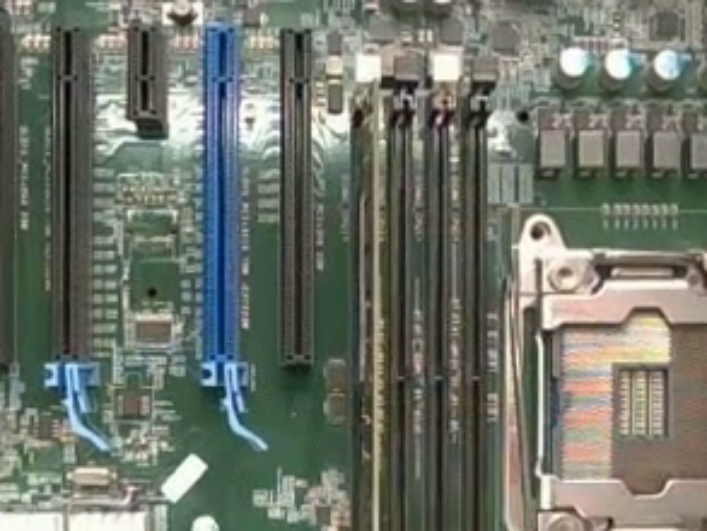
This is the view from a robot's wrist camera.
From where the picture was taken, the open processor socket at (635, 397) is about 10.4 inches away.
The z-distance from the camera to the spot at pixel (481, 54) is 10.8 inches.
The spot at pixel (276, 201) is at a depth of 10.5 inches.
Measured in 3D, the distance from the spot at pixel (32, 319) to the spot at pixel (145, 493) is 2.2 inches.
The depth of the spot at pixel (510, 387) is 10.3 inches.
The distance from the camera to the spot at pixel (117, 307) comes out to 10.2 inches.
